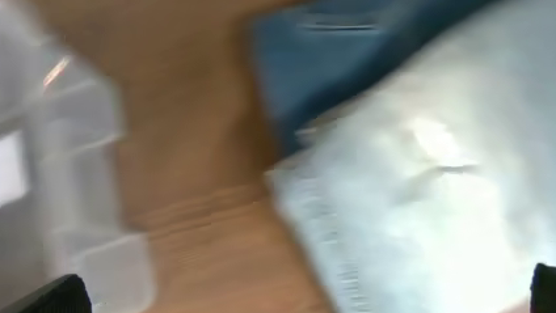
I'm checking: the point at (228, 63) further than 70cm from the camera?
No

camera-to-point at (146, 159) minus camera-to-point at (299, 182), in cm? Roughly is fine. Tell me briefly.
Around 16cm, I think.

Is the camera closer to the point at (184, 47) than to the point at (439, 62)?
No

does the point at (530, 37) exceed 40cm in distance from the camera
No

